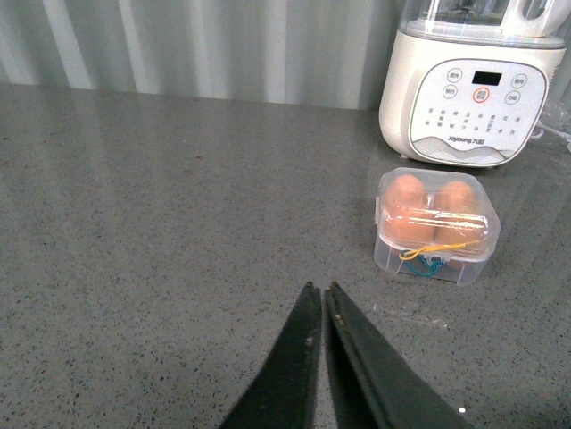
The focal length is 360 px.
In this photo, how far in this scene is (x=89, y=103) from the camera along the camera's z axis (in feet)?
2.29

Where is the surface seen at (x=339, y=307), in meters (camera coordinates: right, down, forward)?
(0.013, 0.021, 0.087)

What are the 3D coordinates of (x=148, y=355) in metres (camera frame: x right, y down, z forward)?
(-0.096, 0.095, 0.250)

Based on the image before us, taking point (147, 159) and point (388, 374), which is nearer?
point (388, 374)

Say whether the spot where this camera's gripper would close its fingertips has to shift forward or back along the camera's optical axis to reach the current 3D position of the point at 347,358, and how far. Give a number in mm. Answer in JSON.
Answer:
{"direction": "back", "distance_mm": 29}

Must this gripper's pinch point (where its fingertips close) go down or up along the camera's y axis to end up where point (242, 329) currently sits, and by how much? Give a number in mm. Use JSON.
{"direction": "down", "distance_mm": 61}

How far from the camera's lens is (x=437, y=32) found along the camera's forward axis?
1.436 feet

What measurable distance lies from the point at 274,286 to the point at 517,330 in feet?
0.65

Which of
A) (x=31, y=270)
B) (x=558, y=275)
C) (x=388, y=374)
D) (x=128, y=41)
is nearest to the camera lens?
(x=388, y=374)

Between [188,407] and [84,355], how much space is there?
0.09 metres

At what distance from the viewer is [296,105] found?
738 millimetres

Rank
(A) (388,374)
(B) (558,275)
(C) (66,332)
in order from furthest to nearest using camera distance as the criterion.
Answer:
(B) (558,275)
(C) (66,332)
(A) (388,374)

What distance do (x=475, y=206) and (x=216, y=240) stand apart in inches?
9.42

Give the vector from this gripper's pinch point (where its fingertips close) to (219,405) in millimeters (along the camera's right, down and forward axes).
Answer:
(-50, 95, 121)

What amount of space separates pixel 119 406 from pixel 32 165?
0.40 meters

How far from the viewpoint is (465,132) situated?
0.46 meters

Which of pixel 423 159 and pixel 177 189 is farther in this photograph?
pixel 423 159

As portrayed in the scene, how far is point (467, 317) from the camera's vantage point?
28.9cm

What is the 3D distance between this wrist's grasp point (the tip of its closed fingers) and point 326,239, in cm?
26.7

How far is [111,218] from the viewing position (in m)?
0.38

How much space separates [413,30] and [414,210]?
295 millimetres

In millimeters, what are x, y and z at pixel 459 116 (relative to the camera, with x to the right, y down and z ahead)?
(222, -132, 451)

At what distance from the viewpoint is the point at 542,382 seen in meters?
0.24

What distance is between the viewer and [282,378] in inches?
2.53

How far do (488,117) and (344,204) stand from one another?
0.711 feet

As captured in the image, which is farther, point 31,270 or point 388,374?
point 31,270

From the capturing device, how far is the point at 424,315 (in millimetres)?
290
